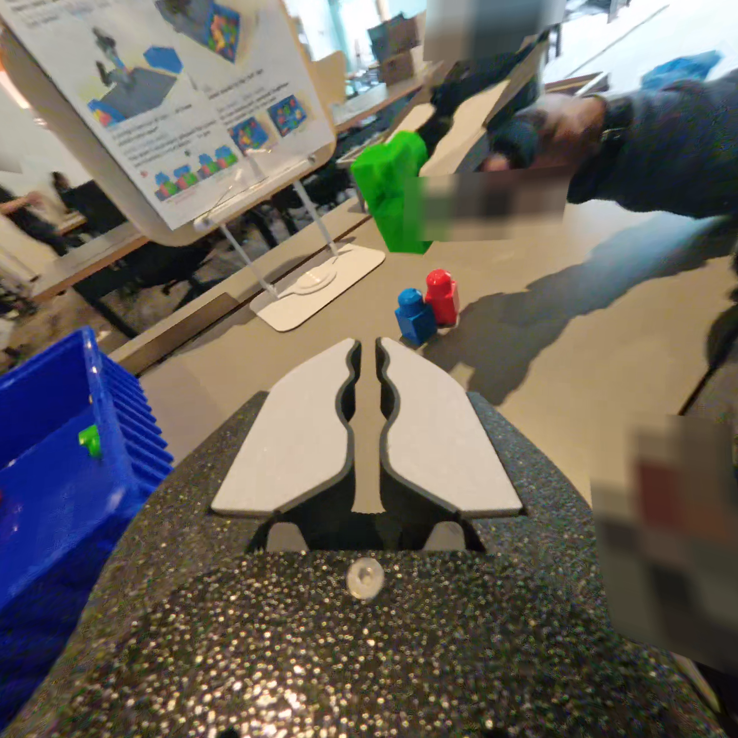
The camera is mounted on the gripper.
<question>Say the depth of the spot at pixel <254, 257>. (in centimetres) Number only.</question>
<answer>300.6</answer>
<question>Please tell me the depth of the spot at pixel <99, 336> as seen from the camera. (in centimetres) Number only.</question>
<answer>289.4</answer>
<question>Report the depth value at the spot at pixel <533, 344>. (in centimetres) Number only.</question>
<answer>30.6</answer>
